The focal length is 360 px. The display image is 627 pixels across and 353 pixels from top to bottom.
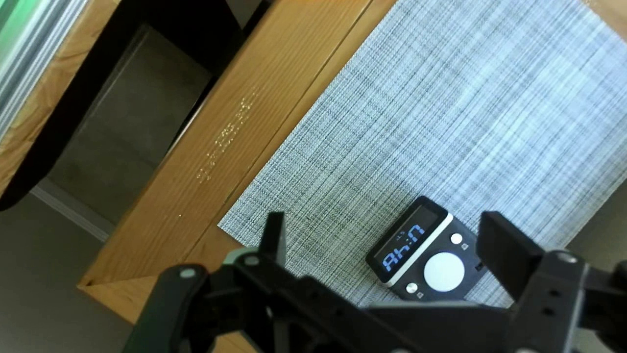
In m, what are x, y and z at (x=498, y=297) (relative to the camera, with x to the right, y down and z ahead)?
(0.211, 0.137, 0.416)

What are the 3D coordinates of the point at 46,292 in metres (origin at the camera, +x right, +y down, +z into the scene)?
(-0.526, 0.223, 0.703)

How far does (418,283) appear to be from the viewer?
13.46 inches

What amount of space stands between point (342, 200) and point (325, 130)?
0.08 metres

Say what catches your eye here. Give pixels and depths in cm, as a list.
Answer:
- dark display (405, 240): 36.6 cm

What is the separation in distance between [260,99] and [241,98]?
21 millimetres

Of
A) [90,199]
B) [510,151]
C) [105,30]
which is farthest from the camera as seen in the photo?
[90,199]

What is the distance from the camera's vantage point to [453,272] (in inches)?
13.29

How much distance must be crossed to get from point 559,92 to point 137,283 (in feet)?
1.72

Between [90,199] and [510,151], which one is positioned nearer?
[510,151]

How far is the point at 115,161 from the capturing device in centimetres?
105.3

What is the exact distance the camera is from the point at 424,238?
1.130ft

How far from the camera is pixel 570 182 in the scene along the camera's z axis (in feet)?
1.34

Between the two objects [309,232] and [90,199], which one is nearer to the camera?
[309,232]

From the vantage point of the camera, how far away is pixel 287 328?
0.315 ft

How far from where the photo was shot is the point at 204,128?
397mm

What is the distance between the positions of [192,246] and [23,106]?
0.672 ft

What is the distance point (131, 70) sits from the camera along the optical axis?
3.368ft
